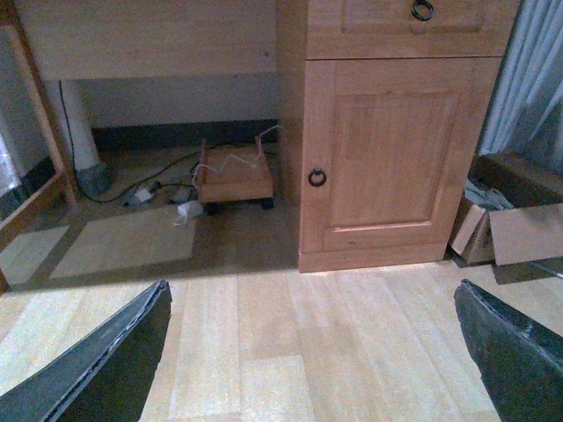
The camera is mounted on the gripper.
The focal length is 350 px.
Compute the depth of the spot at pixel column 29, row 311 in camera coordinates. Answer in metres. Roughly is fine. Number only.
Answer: 0.84
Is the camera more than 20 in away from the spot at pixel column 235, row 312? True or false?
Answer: true
